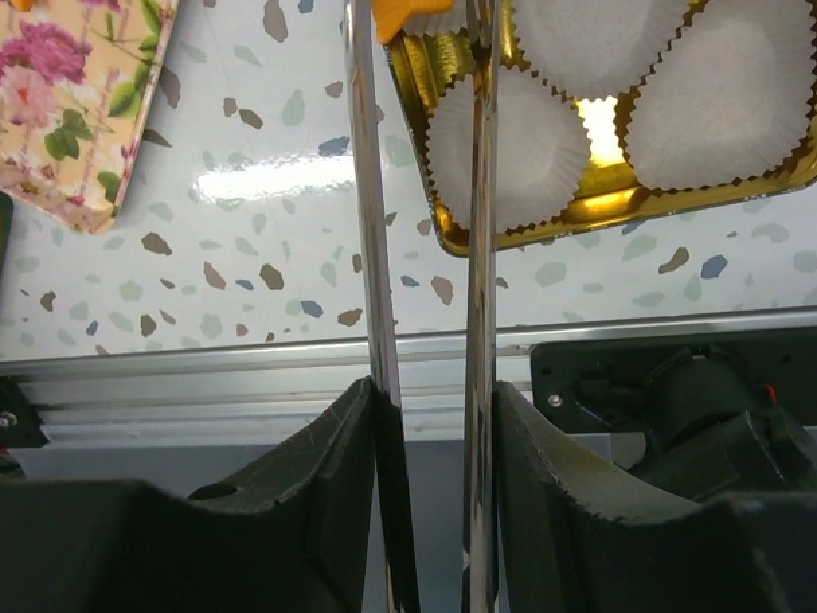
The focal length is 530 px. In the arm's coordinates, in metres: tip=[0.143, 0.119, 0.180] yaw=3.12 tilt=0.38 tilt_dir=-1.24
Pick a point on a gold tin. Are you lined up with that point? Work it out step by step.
Gold tin: pixel (427, 63)
Spot straight below the gripper: (481, 211)
Offset right in the picture: about -0.024 m
Offset up in the picture: about 0.077 m
Picture right, in the arm's axes = (cos(yaw), sin(yaw)) = (cos(3.12), sin(3.12)) = (-1.000, 0.022)
Picture up, in the arm's axes = (-sin(yaw), cos(yaw)) = (-0.022, -1.000)
Move = offset right * picture right + offset up * picture up = -0.024 * (-1.000, 0.022) + 0.077 * (-0.022, -1.000) = (0.022, -0.078) m
Target = tip + move = (0.143, 0.119) + (0.022, -0.078) = (0.165, 0.041) m
Distance to move = sqrt(0.022^2 + (-0.078)^2) = 0.081 m
Lined up (within 0.02 m)? 0.081 >= 0.02, so no
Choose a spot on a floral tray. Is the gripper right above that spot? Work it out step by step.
Floral tray: pixel (78, 59)
Spot straight below the gripper: (481, 211)
Offset right in the picture: about -0.216 m
Offset up in the picture: about 0.076 m
Picture right, in the arm's axes = (cos(yaw), sin(yaw)) = (cos(3.12), sin(3.12)) = (-1.000, 0.022)
Picture up, in the arm's axes = (-sin(yaw), cos(yaw)) = (-0.022, -1.000)
Move = offset right * picture right + offset up * picture up = -0.216 * (-1.000, 0.022) + 0.076 * (-0.022, -1.000) = (0.214, -0.081) m
Target = tip + move = (0.143, 0.119) + (0.214, -0.081) = (0.357, 0.038) m
Distance to move = sqrt(0.214^2 + (-0.081)^2) = 0.229 m
Lined up (within 0.02 m)? 0.229 >= 0.02, so no
